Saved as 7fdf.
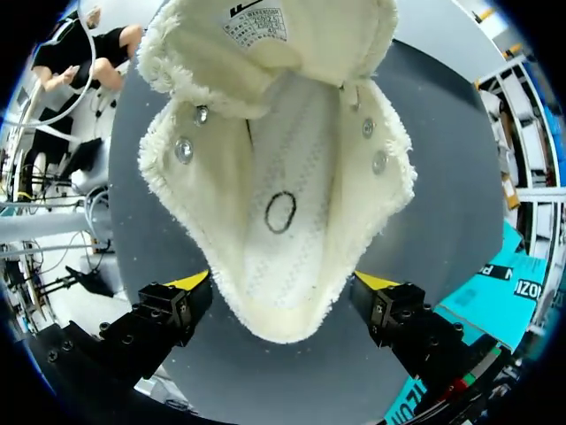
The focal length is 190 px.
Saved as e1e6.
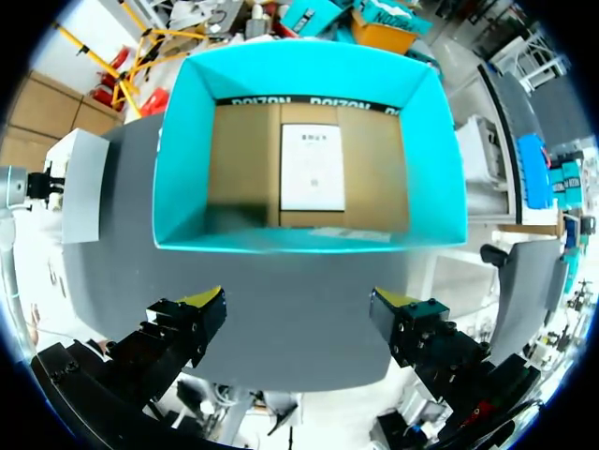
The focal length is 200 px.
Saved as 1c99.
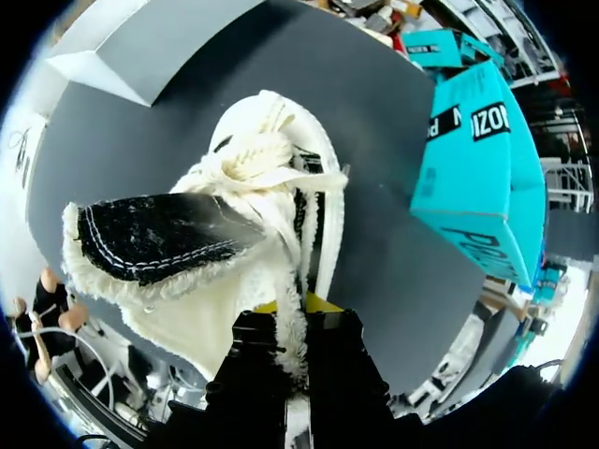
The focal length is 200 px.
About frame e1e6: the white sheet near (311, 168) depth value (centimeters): 35
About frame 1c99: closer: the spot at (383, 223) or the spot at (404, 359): spot at (383, 223)
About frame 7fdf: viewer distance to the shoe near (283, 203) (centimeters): 14
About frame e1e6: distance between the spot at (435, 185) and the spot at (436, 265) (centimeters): 20
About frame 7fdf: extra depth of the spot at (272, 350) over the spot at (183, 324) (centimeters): 9
